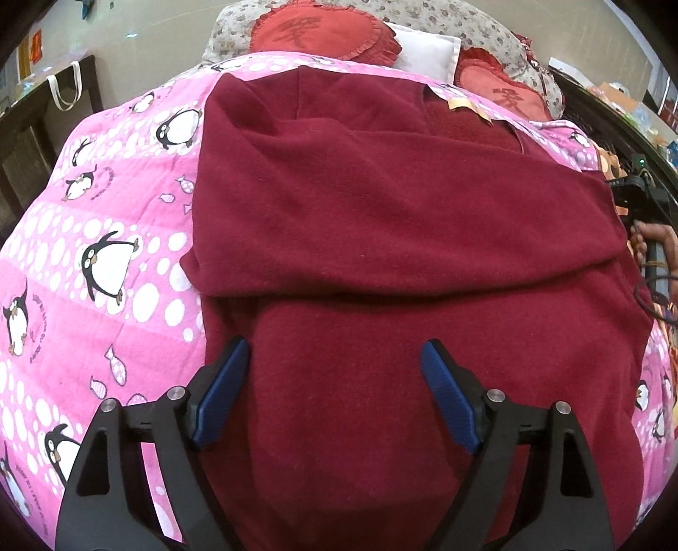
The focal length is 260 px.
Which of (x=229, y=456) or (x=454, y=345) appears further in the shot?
(x=454, y=345)

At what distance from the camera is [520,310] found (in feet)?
0.40

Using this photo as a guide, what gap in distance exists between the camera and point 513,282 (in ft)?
0.41

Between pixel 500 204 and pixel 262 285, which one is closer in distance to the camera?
pixel 262 285

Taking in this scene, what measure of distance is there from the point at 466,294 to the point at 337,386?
0.264 feet

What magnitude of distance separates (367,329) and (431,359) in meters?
0.03

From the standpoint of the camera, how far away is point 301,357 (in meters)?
0.10

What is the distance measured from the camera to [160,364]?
0.10m

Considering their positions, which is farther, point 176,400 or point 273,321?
point 273,321

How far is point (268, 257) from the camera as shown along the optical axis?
0.11 metres

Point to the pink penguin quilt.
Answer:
[106, 262]

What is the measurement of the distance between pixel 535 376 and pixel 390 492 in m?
0.10

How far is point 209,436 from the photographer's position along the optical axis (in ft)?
0.21

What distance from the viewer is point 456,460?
0.282 ft

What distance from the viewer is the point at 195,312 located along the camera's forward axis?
0.12 m

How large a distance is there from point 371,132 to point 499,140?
0.12 m

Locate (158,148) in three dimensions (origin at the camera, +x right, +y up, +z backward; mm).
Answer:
(-158, 115, -173)

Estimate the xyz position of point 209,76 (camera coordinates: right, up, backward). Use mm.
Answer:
(-142, 227, -204)

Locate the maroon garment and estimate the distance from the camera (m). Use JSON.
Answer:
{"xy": [402, 221], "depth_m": 0.131}
